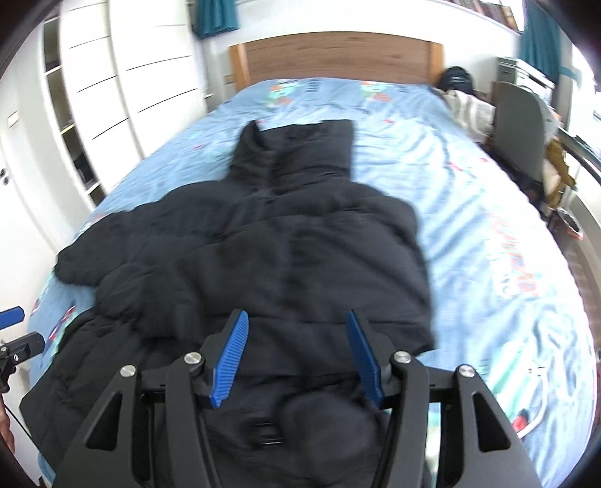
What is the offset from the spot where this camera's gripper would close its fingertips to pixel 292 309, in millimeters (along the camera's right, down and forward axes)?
(-5, 14, 75)

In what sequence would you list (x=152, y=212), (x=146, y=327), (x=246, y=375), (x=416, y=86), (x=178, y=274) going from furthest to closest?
(x=416, y=86) > (x=152, y=212) > (x=178, y=274) > (x=146, y=327) > (x=246, y=375)

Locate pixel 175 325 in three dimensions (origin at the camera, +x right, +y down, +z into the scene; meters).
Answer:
(-0.132, 0.079, 0.219)

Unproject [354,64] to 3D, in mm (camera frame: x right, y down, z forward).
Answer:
(409, -1357, 1217)

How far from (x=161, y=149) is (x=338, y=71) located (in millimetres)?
1322

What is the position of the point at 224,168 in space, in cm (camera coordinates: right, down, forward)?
(-19.9, -23.1, 58.1)

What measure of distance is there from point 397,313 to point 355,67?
177.0 centimetres

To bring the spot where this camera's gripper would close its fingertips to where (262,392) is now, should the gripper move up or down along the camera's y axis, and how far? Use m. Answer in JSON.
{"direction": "down", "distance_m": 0.083}

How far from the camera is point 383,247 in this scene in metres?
0.231

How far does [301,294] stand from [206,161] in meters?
0.609

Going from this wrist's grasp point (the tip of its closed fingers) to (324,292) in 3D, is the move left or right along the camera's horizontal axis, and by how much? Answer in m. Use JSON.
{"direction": "right", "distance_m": 0.024}

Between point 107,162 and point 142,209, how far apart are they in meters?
0.922

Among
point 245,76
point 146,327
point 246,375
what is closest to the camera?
point 246,375

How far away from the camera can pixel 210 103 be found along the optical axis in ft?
5.663

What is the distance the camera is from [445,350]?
0.723 feet

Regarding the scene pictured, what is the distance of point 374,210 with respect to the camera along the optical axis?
284mm

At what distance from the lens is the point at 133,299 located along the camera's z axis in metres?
0.238

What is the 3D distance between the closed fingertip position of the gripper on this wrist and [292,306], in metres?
0.077

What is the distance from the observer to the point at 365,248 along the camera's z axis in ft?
0.742

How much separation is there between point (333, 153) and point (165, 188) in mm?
465

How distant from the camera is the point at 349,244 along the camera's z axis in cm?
22.9

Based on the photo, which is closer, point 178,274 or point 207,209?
point 178,274

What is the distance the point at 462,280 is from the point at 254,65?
1.985 metres

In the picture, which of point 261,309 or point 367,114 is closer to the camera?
point 261,309

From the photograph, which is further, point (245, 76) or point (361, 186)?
point (245, 76)

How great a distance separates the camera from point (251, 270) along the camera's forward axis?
232mm

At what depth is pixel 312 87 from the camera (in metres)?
1.186
